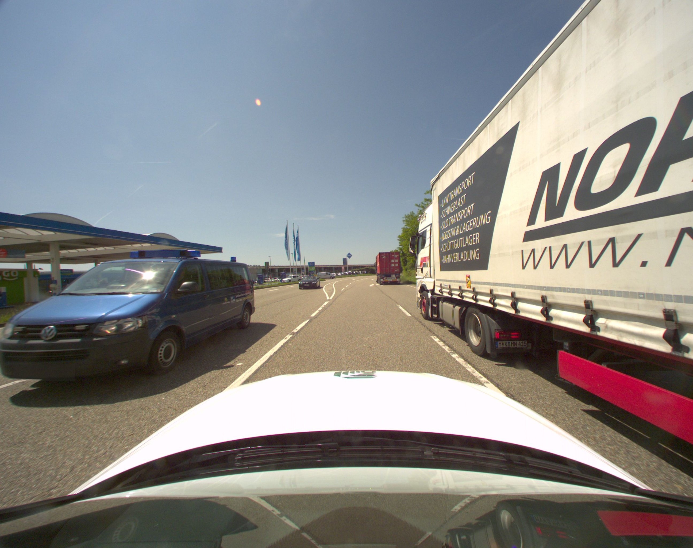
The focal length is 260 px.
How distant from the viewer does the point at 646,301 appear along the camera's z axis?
74.5 inches

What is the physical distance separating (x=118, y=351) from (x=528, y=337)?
20.7 ft

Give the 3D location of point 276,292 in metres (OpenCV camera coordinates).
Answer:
(-6.60, 1.71, 22.93)

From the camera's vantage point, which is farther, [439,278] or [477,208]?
[439,278]

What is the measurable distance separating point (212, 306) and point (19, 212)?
723 inches

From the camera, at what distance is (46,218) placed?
1564 cm

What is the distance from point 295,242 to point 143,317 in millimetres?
40306

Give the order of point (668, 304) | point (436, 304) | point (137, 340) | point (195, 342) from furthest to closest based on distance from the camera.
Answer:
point (436, 304) → point (195, 342) → point (137, 340) → point (668, 304)

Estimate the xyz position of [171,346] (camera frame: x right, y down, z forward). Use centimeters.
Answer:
(-304, 123, 439)

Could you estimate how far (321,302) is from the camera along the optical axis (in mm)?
13965

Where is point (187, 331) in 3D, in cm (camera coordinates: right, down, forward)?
(-298, 105, 470)

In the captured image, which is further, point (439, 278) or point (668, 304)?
point (439, 278)

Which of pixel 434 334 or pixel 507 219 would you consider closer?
pixel 507 219

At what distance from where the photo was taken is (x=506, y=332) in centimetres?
381

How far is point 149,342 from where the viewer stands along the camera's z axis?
4.14m

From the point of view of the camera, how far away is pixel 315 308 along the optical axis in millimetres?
11367

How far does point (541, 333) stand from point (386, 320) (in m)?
4.95

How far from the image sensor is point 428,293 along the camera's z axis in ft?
25.8

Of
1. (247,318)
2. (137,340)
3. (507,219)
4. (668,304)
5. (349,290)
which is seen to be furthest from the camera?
(349,290)

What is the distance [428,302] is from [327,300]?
8.22 m

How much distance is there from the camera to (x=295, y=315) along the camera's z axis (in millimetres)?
9766

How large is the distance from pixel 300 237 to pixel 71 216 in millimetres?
30829

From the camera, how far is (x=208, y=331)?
216 inches
